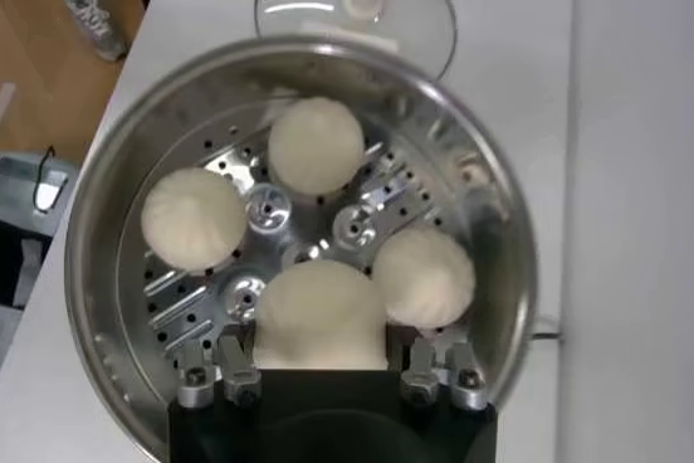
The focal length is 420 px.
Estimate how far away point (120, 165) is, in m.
0.277
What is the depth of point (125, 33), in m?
1.415
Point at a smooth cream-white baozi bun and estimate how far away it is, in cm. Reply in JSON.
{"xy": [195, 213], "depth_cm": 28.5}
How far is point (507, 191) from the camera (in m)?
0.277
